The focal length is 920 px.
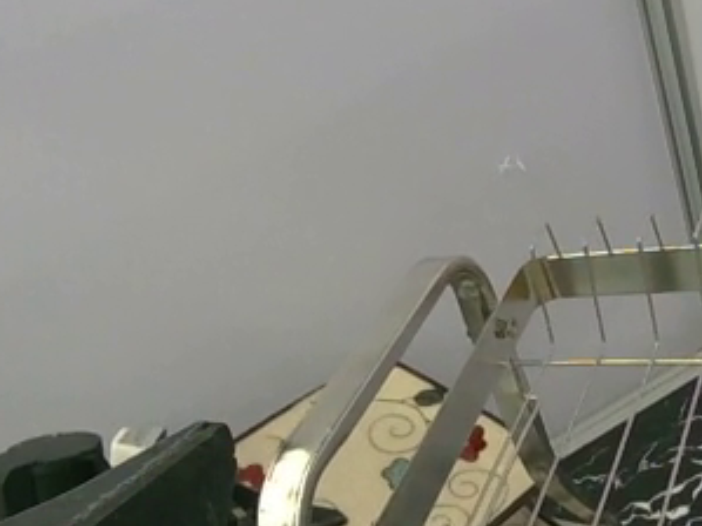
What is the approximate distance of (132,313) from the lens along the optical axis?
2.673 ft

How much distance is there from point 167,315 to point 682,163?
52.6 centimetres

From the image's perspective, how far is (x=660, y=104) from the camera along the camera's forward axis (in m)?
0.899

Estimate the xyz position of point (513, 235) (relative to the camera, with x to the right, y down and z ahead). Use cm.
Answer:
(16.0, -2.6, 89.8)

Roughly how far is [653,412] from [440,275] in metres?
0.557

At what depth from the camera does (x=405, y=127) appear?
83.2 centimetres

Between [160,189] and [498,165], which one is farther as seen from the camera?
[498,165]

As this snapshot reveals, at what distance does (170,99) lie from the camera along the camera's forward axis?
2.525 feet

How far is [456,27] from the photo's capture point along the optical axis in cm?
81.6

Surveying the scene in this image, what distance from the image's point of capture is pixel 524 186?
34.87 inches

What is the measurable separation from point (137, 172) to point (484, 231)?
1.049 feet

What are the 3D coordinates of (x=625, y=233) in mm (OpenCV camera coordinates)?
(287, -31, 937)

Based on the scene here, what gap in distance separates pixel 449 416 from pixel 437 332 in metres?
0.484

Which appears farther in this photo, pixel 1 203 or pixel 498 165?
pixel 498 165

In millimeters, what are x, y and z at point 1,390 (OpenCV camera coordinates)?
(-284, 107, 805)

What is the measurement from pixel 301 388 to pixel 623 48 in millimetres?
448

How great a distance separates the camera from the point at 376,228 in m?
0.856

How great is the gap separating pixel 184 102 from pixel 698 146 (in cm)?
50.1

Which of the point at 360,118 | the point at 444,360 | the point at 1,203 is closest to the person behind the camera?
the point at 1,203

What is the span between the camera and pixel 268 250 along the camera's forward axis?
2.728 ft

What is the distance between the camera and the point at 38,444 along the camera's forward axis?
0.589 metres

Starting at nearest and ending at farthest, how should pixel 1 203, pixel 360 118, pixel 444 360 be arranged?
1. pixel 1 203
2. pixel 360 118
3. pixel 444 360

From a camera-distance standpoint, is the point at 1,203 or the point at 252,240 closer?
the point at 1,203
